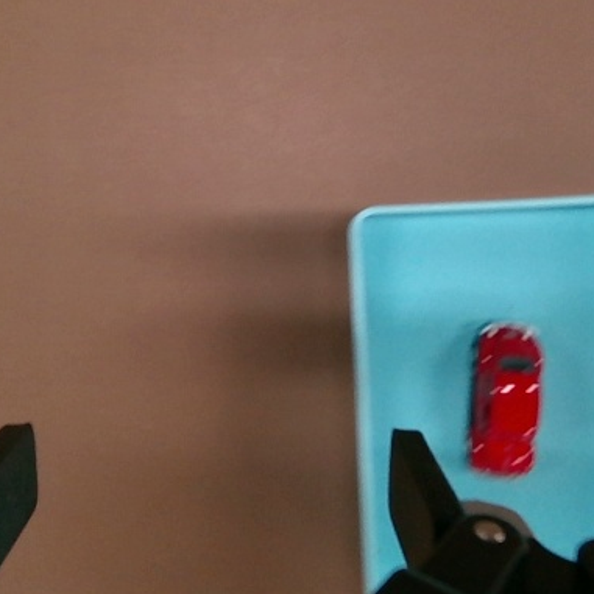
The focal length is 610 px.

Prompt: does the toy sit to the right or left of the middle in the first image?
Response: right

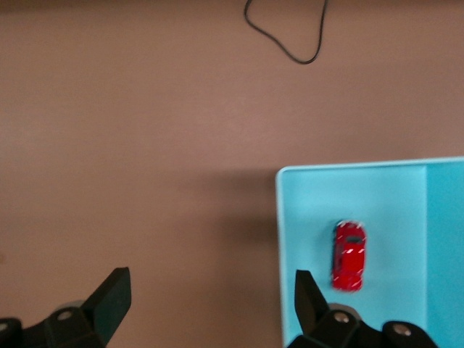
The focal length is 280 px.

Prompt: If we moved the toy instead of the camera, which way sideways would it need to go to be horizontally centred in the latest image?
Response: left

